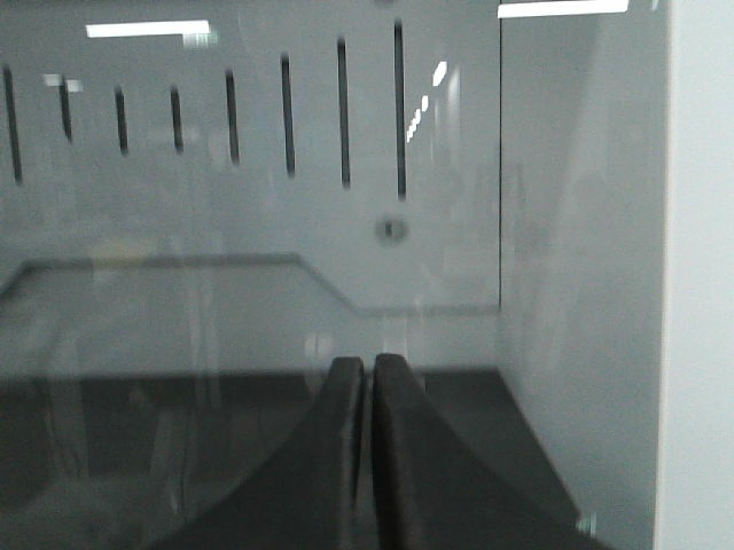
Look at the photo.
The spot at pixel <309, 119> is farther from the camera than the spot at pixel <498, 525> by 0.943 m.
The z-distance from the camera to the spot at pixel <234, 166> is 1.012 m.
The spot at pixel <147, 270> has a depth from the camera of 1.057 m.
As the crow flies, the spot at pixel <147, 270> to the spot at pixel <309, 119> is 0.413 m.
